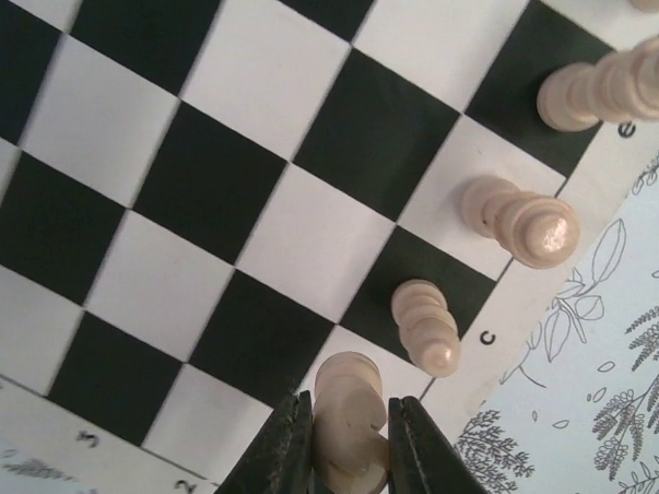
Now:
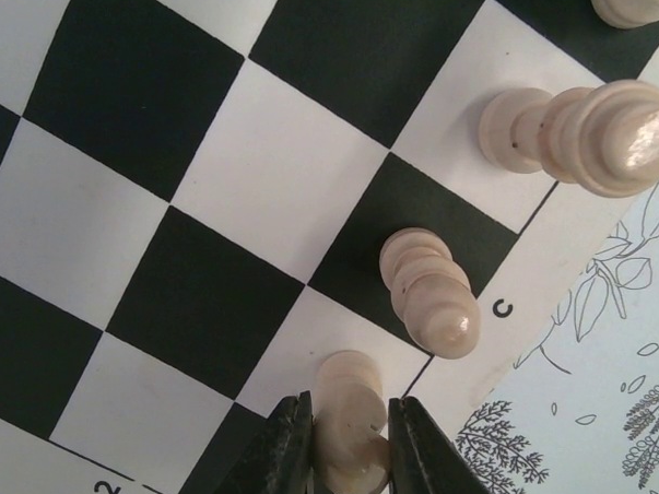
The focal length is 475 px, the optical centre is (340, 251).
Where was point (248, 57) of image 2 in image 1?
[291, 161]
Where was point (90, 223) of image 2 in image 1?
[176, 283]
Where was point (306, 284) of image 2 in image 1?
[337, 324]
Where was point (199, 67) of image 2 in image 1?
[255, 170]
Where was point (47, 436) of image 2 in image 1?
[140, 444]
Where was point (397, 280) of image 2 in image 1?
[403, 321]
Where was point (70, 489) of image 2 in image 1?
[156, 486]
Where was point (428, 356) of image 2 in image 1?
[431, 377]
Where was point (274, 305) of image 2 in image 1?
[313, 339]
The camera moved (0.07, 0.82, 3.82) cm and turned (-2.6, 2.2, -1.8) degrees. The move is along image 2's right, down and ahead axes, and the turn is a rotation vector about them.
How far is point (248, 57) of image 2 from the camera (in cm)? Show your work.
Same point in image 1: (291, 161)
Lens distortion: small
Without the rotation = (291, 161) rotated by (2.6, -2.2, 1.8) degrees = (275, 136)
Parallax in y = 136 - 57 = 79 px
Pixels from centre = 136 - 251 = -115 px
Depth = (focal length * move down - pixels from centre * move ahead) / parallax = (475 * 0.82 - (-115) * 3.82) / 79 = (389.5 - (-439.3)) / 79 = 828.8 / 79 = 10.5 cm
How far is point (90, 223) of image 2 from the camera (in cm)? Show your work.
Same point in image 1: (176, 283)
Lens distortion: small
Without the rotation = (176, 283) rotated by (2.6, -2.2, 1.8) degrees = (155, 256)
Parallax in x = 155 - 90 = 65 px
Pixels from centre = 155 - 340 = -185 px
Depth = (focal length * move right - pixels from centre * move ahead) / parallax = (475 * 0.07 - (-185) * 3.82) / 65 = (33.25 - (-706.7)) / 65 = 739.95 / 65 = 11.4 cm
